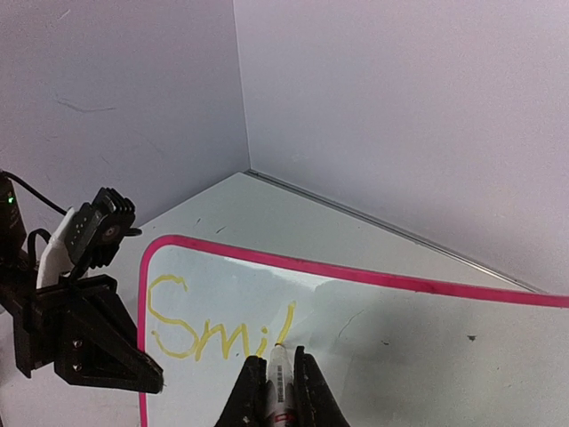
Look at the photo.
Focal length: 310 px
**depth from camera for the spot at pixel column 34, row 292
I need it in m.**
The depth is 0.161 meters.

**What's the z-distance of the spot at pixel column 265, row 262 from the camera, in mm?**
Roughly 147 millimeters.

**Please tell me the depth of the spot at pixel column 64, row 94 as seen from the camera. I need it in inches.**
Depth: 17.1 inches.

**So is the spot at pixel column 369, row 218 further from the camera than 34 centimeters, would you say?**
yes

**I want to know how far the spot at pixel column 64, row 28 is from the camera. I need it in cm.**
Roughly 38.1 centimeters.

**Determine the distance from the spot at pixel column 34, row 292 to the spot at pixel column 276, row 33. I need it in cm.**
It's about 63.6 centimeters.

